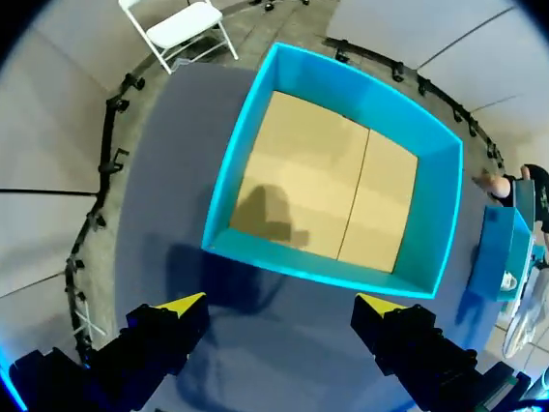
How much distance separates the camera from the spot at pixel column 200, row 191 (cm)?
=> About 35.6 centimeters from the camera.
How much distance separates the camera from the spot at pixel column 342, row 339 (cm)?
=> About 37.6 centimeters from the camera.
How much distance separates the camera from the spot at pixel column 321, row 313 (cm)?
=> About 37.2 centimeters from the camera.
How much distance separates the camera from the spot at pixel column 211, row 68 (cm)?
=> About 35.8 centimeters from the camera.
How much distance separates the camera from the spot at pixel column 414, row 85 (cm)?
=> About 124.2 centimeters from the camera.
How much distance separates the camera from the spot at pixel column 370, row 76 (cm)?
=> About 23.5 centimeters from the camera.
